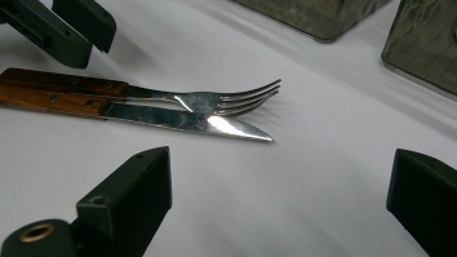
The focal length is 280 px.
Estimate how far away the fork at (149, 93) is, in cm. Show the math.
Actual size ≈ 15.7 cm
Opposite edges: (37, 88), (268, 99)
Apparent size = √((268 − 37)² + (99 − 88)²) = 231 px
Distance from the camera = focal length × actual size ÷ apparent size = 280 × 15.7 ÷ 231 = 19.0 cm
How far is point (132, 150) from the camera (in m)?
0.163
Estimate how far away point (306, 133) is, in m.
0.163
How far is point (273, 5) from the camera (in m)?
0.229
